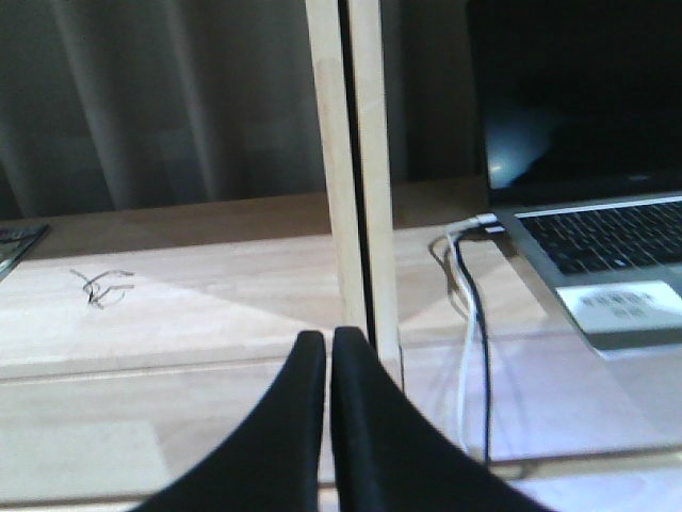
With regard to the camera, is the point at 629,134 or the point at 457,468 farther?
the point at 629,134

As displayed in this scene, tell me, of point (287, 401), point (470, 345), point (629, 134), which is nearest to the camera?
point (287, 401)

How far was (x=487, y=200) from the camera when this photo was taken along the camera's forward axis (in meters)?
0.550

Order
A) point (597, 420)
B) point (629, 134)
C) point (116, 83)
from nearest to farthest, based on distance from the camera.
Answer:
point (597, 420) → point (629, 134) → point (116, 83)

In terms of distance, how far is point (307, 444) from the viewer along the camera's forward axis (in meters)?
0.074

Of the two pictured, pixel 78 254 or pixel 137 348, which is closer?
pixel 137 348

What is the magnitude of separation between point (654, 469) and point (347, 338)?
0.497 metres

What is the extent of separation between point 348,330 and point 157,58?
65.5 cm

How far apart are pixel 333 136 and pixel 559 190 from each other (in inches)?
12.51

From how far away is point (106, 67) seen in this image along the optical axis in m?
0.683

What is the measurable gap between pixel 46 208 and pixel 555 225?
0.668 meters

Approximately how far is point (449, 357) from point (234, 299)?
187mm

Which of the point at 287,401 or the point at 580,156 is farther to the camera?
the point at 580,156

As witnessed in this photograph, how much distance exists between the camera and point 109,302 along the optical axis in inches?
18.90

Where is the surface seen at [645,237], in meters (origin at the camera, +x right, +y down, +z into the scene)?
(0.274, 0.003, 0.462)

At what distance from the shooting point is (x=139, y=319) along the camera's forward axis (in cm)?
45.1

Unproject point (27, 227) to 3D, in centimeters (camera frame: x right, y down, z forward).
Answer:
(-37.8, -0.8, 67.1)

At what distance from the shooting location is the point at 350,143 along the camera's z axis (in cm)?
34.5

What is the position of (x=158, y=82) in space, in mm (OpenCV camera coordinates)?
(-221, -197, 693)

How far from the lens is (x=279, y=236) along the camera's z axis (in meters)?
0.568

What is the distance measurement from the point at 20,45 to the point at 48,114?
8.9cm

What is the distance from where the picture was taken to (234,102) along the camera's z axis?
0.706 metres

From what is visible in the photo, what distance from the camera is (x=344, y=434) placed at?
0.268 feet
